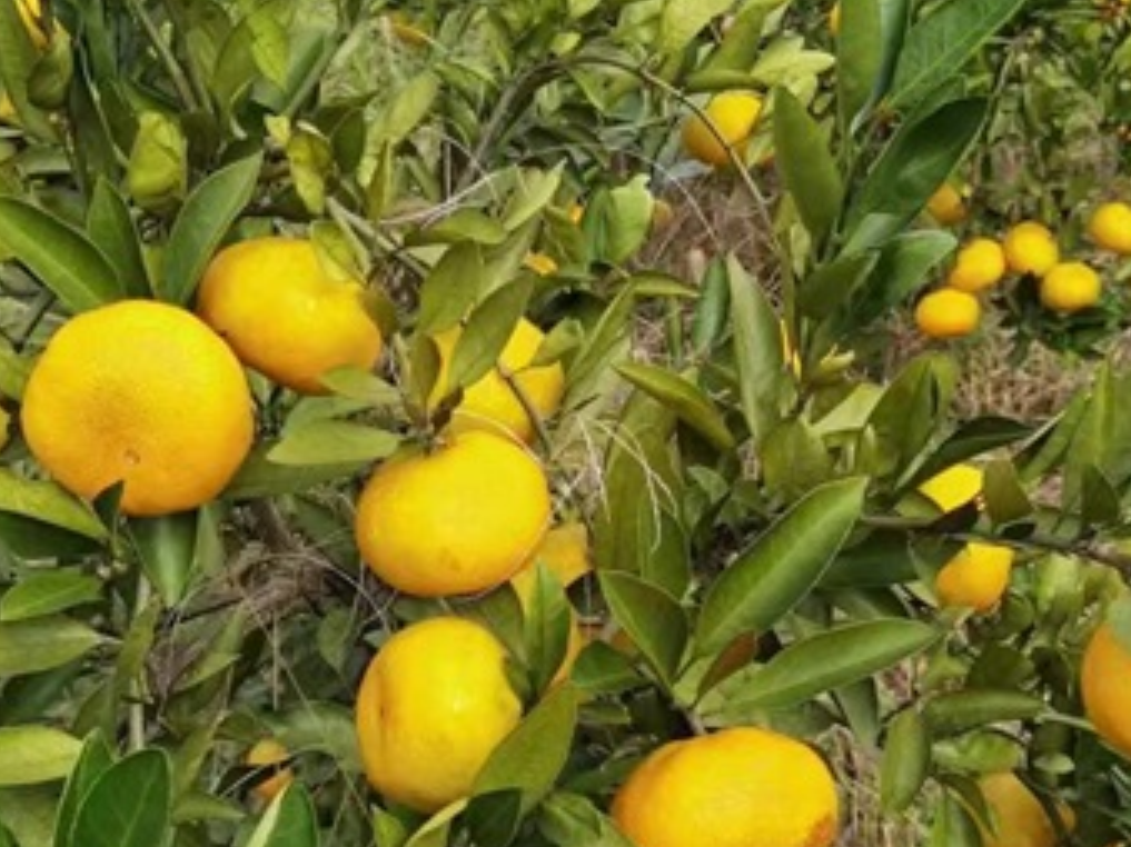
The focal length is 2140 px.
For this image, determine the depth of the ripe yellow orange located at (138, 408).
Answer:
The range from the camera to the ripe yellow orange located at (138, 408) is 647 mm.
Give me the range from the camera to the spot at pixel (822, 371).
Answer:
Measured from the camera, the spot at pixel (822, 371) is 755 mm away.
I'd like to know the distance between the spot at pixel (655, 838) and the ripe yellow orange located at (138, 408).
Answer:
In the real scene, the spot at pixel (655, 838) and the ripe yellow orange located at (138, 408) are separated by 212 mm, point to point.
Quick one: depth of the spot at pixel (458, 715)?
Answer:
Along the camera's viewing axis, the spot at pixel (458, 715) is 665 mm out.
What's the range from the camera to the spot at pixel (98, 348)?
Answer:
The spot at pixel (98, 348) has a depth from the camera of 645 mm.
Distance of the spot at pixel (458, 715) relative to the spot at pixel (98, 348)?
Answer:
From the spot at pixel (98, 348) to the spot at pixel (458, 715) it is 157 mm.
